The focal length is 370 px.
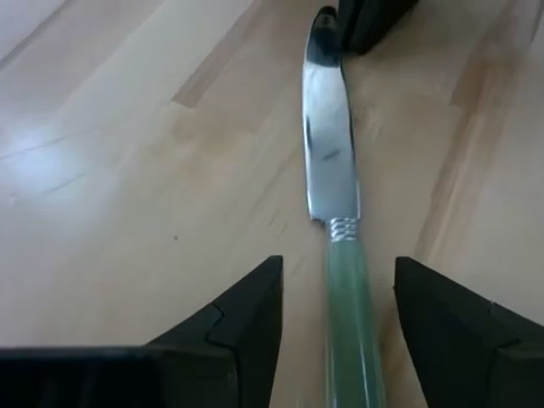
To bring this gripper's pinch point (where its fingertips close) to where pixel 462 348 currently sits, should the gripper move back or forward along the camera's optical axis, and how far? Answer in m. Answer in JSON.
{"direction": "back", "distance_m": 0.044}

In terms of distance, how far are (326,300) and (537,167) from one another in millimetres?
94

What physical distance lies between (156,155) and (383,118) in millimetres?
93

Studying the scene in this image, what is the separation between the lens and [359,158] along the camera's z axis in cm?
14.0

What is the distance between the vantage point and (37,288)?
0.135 metres

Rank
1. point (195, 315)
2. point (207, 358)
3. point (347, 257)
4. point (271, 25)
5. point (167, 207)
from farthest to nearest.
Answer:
point (271, 25) > point (167, 207) > point (347, 257) > point (195, 315) > point (207, 358)

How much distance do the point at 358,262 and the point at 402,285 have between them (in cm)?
2.6

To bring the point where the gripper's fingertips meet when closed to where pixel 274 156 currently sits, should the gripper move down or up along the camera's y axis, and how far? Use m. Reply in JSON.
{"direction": "up", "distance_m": 0.039}

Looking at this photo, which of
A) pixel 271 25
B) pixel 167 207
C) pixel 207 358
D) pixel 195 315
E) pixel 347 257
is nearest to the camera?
pixel 207 358

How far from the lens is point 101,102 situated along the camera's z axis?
170 mm

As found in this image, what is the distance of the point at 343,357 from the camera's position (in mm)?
105

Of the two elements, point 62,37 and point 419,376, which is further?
point 62,37

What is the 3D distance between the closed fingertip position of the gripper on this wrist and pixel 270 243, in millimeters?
31

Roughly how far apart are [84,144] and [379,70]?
0.425 feet

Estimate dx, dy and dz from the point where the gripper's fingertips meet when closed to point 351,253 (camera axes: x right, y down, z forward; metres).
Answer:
(0.006, -0.004, 0.011)

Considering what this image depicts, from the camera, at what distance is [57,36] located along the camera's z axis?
194 mm

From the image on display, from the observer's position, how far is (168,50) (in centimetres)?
18.0

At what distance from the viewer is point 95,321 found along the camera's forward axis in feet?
0.415

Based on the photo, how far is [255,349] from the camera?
69 millimetres

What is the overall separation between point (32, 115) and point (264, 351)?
158mm

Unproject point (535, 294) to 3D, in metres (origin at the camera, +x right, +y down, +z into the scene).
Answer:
(0.084, 0.029, 0.109)

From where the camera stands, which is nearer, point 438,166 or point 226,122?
point 438,166

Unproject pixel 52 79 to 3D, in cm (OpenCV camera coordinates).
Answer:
(-10.1, -5.8, 18.0)

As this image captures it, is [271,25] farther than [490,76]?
Yes

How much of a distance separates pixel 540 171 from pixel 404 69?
69 millimetres

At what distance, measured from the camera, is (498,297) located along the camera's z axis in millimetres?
110

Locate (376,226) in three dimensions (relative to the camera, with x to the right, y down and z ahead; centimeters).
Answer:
(3.7, 0.8, 12.7)
